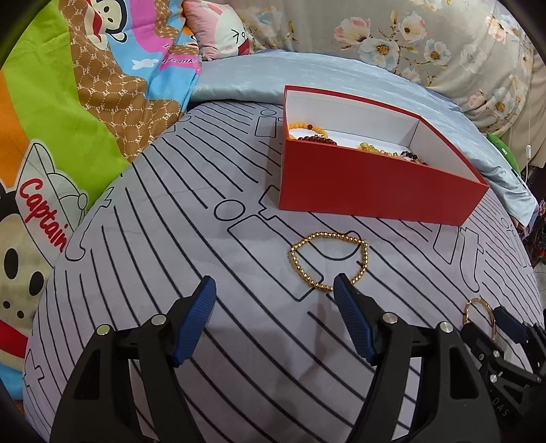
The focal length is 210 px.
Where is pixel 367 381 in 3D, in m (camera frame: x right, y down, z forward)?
(0.058, 0.098, 0.091)

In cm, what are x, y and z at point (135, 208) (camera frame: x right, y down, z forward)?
(-12.7, -1.2, 16.4)

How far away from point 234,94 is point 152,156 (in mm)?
206

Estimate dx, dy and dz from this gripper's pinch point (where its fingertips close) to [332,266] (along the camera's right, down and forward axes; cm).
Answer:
(4.3, -0.2, 1.3)

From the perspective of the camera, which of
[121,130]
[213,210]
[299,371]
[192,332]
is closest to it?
[192,332]

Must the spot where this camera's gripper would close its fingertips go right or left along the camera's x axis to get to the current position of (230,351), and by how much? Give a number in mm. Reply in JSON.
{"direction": "left", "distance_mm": 24}

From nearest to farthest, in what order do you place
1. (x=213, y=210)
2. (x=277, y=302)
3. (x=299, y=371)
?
(x=299, y=371)
(x=277, y=302)
(x=213, y=210)

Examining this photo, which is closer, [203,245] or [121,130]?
[203,245]

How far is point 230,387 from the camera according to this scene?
0.290 ft

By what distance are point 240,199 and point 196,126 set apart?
0.179 metres

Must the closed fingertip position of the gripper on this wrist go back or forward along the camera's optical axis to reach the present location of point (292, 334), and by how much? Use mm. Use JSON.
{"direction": "back", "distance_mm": 18}

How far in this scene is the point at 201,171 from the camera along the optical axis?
0.666ft

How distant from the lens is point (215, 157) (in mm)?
220

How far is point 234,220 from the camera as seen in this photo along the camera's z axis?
0.538 feet

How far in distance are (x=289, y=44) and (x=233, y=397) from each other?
122.8 cm

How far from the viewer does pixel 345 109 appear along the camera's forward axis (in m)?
0.263

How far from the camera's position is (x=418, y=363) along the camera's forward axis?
9.4cm

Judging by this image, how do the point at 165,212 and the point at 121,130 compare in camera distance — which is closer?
the point at 165,212

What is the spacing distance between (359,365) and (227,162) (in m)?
0.218

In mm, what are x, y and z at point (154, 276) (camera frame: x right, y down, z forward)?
(-83, 39, 127)

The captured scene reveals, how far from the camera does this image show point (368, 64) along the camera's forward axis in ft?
2.578

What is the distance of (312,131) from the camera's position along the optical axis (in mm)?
281

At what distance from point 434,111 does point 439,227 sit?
62.1 centimetres

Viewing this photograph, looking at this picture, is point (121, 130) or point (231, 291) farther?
point (121, 130)

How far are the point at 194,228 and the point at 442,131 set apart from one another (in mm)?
524

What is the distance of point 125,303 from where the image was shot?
0.111 meters

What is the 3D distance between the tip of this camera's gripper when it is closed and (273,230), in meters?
0.042
